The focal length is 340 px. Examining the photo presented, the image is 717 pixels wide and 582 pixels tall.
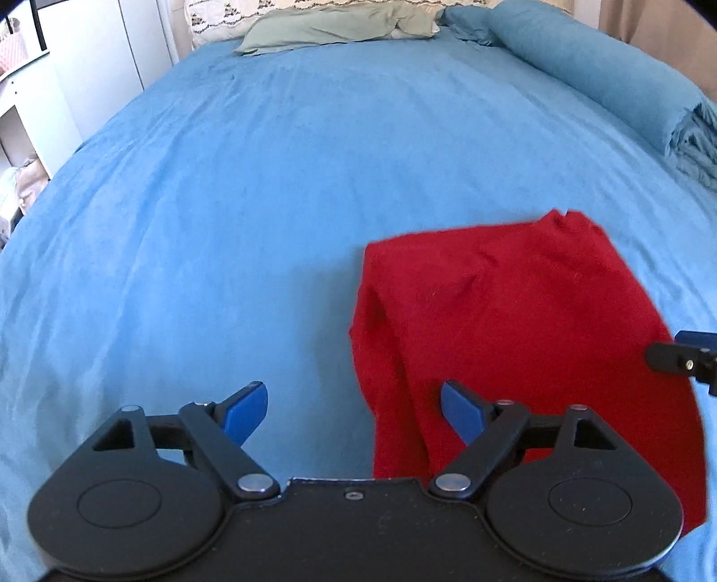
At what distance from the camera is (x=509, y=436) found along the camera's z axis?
76 mm

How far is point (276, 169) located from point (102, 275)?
178 millimetres

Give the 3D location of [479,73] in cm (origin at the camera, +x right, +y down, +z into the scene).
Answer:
(23.2, -44.4, 48.0)

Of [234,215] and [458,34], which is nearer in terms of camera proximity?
[234,215]

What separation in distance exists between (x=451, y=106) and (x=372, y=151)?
175 mm

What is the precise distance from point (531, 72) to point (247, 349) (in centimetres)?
80.8

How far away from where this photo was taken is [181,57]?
0.98m

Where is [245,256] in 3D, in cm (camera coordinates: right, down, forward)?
(-7.5, -3.4, 21.1)

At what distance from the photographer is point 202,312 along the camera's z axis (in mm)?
188

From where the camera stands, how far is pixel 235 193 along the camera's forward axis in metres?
0.25

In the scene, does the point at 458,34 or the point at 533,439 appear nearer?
the point at 533,439

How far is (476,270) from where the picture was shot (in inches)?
6.97

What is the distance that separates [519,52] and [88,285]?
107.2 cm

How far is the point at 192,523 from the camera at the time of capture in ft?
0.14

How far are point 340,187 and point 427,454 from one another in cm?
20.2

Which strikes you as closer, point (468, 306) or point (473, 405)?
point (473, 405)

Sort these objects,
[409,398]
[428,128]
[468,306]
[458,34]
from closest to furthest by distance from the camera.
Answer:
[409,398], [468,306], [428,128], [458,34]

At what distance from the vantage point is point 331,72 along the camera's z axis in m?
0.48

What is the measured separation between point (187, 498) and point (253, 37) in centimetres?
110.2

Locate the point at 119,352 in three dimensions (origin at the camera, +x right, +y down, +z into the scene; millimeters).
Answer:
(-154, 29, 171)

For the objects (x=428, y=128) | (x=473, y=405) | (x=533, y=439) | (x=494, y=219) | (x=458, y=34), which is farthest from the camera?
(x=458, y=34)

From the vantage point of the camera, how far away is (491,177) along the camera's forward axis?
25.2cm

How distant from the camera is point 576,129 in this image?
1.102 ft
